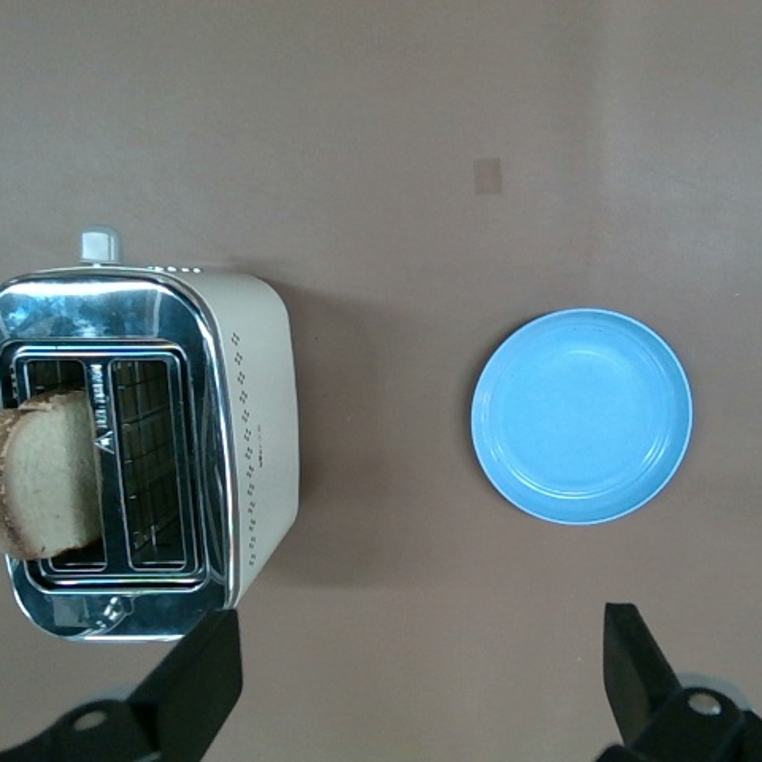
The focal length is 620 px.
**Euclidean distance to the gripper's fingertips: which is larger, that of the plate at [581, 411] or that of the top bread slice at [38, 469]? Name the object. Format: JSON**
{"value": "plate"}

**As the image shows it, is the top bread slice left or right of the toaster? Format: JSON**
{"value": "left"}

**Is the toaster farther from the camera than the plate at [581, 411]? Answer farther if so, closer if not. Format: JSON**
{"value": "closer"}

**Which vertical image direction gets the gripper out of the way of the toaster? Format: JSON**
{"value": "down"}

